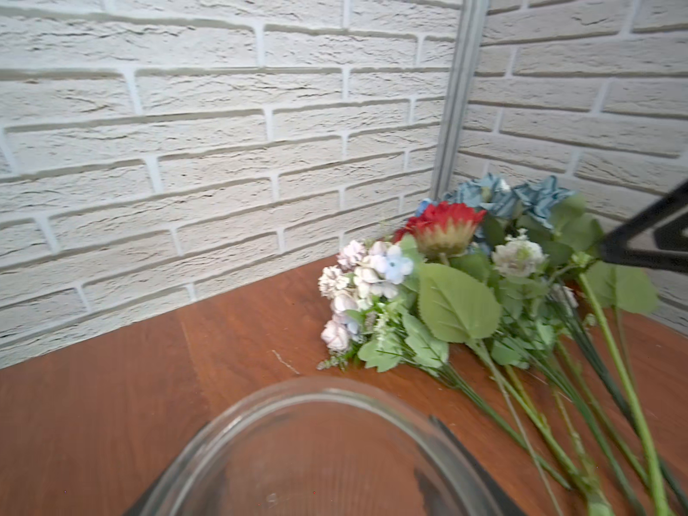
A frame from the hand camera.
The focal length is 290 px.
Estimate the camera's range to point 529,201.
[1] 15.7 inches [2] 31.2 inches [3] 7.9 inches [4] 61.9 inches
1
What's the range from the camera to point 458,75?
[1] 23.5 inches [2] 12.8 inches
1
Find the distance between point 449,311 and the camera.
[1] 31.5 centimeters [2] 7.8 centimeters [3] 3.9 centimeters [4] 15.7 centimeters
1
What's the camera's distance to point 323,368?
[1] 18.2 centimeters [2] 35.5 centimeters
2
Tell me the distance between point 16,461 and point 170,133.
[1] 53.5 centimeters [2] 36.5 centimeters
2
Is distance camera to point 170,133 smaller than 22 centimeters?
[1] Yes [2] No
2
